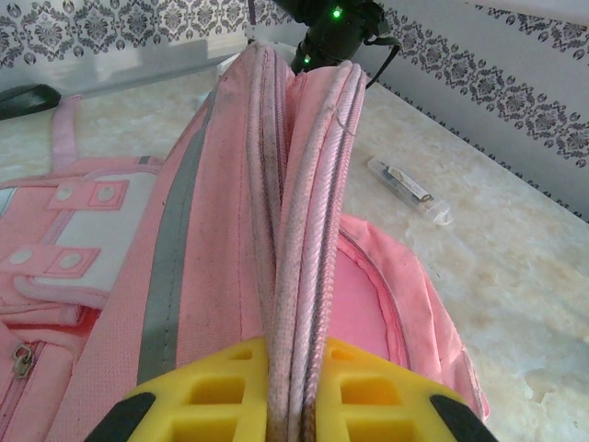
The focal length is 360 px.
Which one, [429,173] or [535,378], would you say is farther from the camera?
[429,173]

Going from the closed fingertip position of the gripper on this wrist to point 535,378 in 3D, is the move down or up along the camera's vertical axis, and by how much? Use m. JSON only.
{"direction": "down", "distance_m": 0.128}

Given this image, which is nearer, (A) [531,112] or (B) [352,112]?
(B) [352,112]

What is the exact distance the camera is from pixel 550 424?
0.346 metres

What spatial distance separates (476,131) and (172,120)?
575mm

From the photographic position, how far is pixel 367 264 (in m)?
0.304

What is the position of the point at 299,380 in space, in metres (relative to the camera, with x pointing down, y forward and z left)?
(0.028, 0.065, -0.002)

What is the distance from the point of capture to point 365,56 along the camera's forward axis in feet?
2.660

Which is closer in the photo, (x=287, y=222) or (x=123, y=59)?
(x=287, y=222)

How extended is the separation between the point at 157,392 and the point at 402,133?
24.92 inches

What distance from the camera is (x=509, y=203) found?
569mm

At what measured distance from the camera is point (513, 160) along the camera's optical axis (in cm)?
68.9

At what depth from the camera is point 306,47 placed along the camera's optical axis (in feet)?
1.278

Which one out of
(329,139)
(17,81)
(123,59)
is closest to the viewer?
(329,139)

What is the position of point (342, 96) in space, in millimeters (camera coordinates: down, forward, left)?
(-34, 96, -14)

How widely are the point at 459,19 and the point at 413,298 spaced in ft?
1.985

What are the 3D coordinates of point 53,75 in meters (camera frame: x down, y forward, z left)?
(-0.201, 0.482, 0.316)

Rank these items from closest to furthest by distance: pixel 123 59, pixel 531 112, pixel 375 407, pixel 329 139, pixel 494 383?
pixel 375 407 → pixel 329 139 → pixel 494 383 → pixel 123 59 → pixel 531 112

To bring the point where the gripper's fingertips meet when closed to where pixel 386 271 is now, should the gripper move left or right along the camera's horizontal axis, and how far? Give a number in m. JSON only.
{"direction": "right", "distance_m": 0.079}

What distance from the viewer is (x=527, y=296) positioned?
44.8 cm

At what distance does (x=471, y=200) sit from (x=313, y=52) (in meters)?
0.337

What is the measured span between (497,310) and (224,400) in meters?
0.439

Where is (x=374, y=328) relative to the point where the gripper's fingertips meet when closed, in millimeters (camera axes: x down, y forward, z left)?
(49, 194, -67)

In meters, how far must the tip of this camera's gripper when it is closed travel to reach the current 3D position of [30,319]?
0.209

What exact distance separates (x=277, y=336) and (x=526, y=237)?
574 millimetres

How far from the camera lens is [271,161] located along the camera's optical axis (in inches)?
4.01

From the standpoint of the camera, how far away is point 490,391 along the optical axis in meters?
0.353
